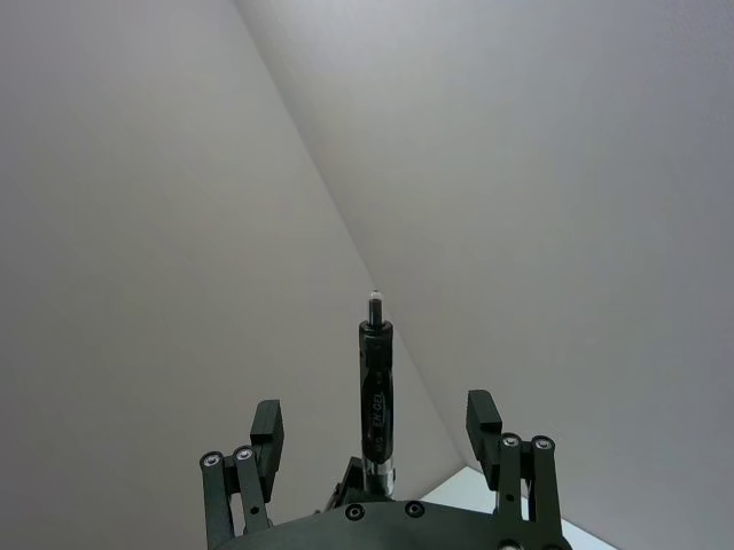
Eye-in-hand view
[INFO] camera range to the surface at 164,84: 73.6 cm
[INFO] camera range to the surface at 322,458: 76.6 cm
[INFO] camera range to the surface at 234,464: 13.3 cm
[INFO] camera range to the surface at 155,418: 67.3 cm
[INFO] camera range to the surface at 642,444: 40.8 cm
